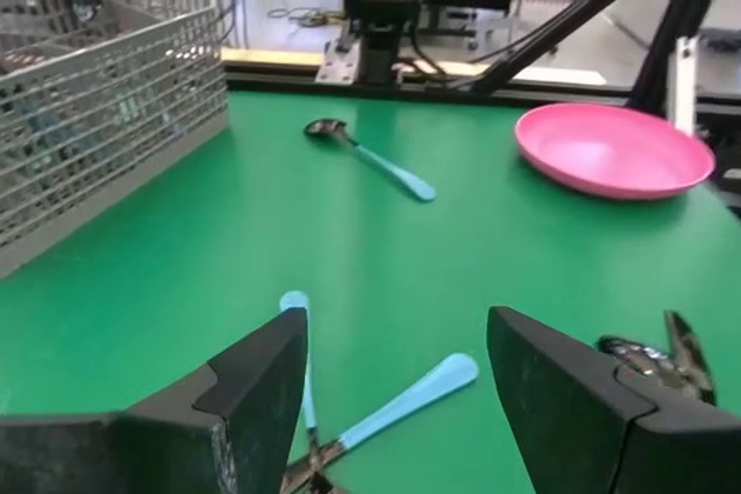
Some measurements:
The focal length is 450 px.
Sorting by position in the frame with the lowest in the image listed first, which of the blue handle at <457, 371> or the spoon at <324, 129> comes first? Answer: the blue handle
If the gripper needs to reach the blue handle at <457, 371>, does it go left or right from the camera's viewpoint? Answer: right
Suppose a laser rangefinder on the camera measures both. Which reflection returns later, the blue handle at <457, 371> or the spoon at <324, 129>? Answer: the spoon
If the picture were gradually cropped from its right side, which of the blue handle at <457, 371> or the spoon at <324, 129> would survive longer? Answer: the spoon
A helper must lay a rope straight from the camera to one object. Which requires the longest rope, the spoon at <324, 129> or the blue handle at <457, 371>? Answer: the spoon
